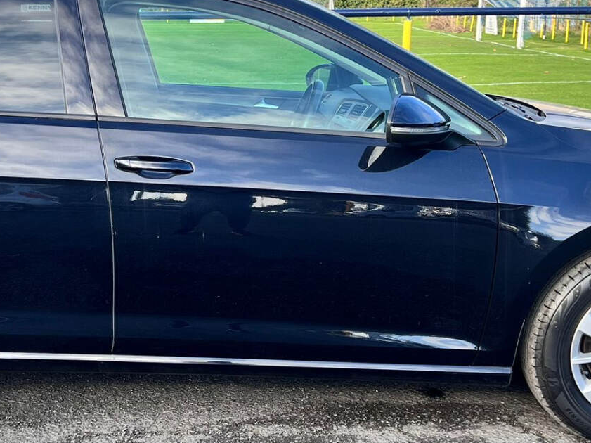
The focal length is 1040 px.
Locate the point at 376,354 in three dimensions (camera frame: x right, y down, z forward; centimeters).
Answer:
(28, 46, 364)

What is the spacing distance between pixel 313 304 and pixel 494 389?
106 centimetres

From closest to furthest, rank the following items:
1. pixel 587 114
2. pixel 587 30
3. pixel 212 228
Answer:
pixel 212 228 < pixel 587 114 < pixel 587 30

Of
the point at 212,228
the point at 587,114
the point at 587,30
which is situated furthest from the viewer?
the point at 587,30

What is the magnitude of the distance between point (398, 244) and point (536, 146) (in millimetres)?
606

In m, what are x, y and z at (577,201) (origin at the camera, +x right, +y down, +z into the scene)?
(0.95, -0.07, 3.61)

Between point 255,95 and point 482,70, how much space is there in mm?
20718

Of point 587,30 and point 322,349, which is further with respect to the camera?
point 587,30

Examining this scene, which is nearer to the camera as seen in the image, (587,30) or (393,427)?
(393,427)

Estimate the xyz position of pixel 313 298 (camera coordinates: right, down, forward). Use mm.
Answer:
(57, 261, 3531)

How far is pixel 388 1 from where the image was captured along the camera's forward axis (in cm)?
6673

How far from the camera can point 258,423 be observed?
3818mm

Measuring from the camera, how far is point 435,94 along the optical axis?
11.9ft

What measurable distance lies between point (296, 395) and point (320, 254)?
86 cm

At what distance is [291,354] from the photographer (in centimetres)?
360

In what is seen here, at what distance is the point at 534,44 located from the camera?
124 feet

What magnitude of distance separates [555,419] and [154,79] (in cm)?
188

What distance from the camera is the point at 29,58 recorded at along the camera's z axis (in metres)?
3.49

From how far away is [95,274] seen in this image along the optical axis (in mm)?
3444

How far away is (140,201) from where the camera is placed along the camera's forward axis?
11.1ft

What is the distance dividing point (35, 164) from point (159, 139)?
16.5 inches

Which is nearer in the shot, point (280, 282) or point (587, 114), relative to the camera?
point (280, 282)

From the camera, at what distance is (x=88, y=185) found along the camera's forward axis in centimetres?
336
